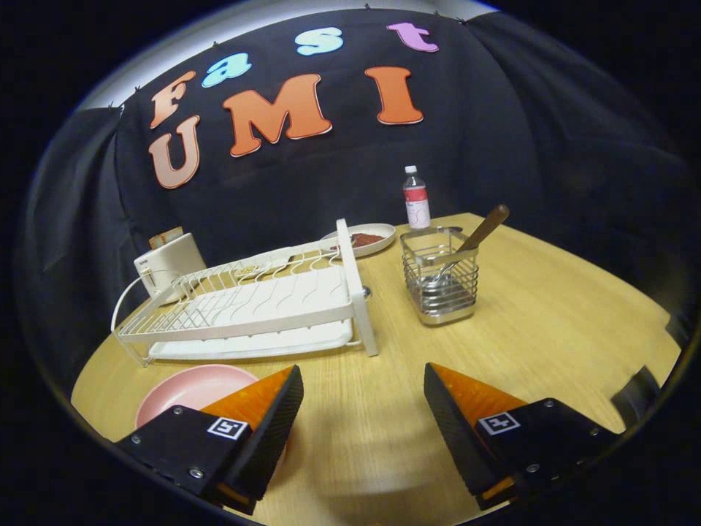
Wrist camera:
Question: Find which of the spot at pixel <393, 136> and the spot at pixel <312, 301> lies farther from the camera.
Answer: spot at pixel <393, 136>

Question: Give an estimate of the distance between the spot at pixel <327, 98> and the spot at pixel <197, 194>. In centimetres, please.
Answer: 57.2

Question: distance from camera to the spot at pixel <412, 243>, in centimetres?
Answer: 29.7

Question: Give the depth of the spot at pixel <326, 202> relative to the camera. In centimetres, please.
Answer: 73.1

